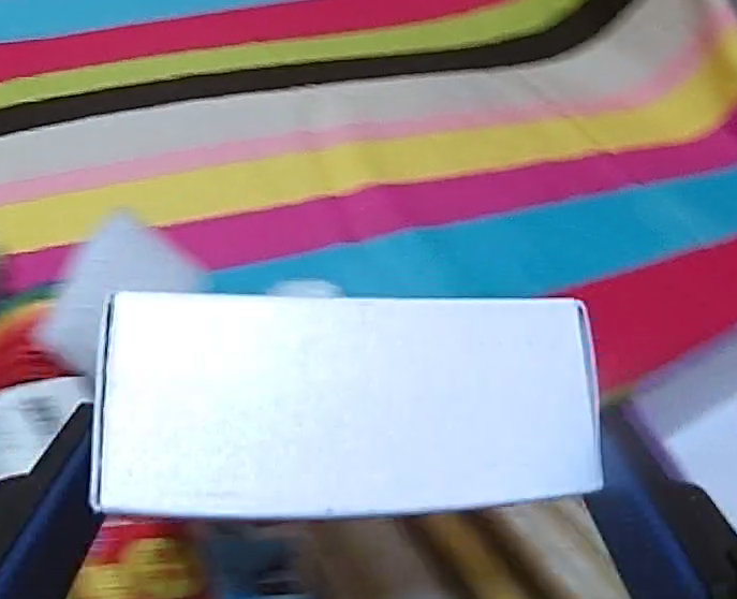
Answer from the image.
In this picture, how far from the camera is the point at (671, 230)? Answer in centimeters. Around 38.0 centimeters.
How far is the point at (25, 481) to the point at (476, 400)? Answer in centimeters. About 7.1 centimeters, straight-line.
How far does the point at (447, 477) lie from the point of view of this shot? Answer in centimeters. 9.8 centimeters from the camera.
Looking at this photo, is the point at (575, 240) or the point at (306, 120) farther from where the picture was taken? The point at (306, 120) is the farther one.
